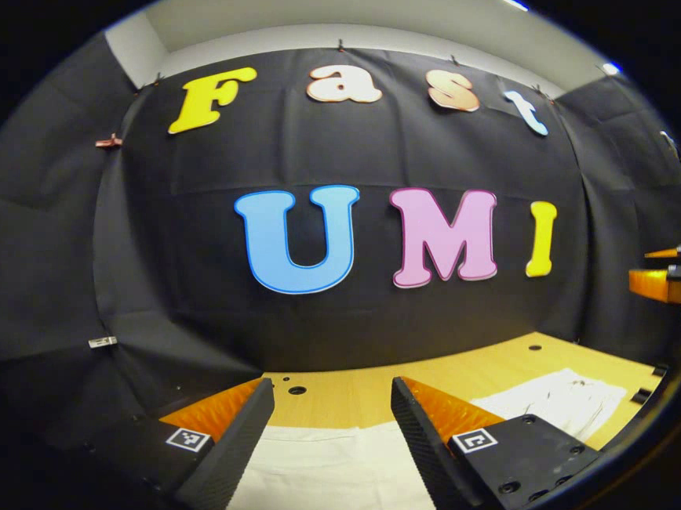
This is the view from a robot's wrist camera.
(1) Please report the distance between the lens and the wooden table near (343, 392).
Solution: 631 mm.
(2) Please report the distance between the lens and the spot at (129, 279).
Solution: 577 mm.
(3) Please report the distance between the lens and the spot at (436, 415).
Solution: 91 mm.
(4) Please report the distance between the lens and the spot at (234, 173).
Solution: 636 mm.
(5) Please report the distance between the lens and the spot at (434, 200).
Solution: 704 mm.
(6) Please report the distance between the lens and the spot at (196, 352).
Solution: 664 mm.
